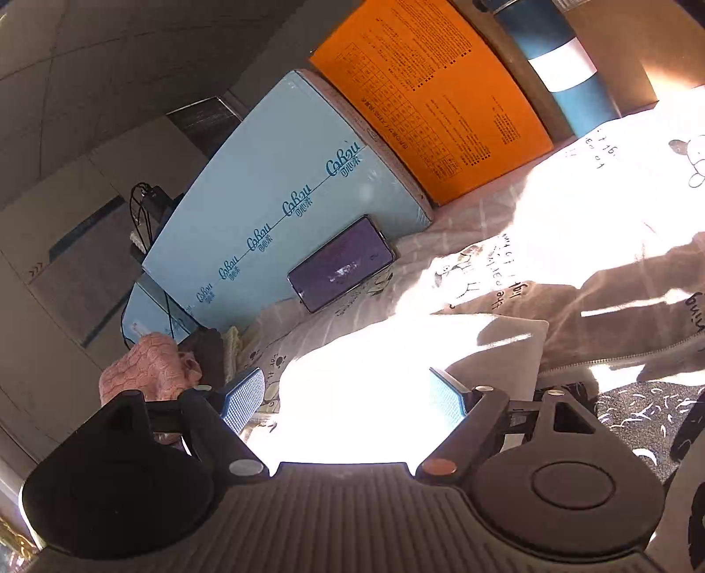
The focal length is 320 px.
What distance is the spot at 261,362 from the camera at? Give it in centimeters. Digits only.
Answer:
45.9
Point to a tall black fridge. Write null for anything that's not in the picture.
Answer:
null
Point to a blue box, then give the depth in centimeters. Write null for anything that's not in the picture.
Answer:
282,198, 43.4cm
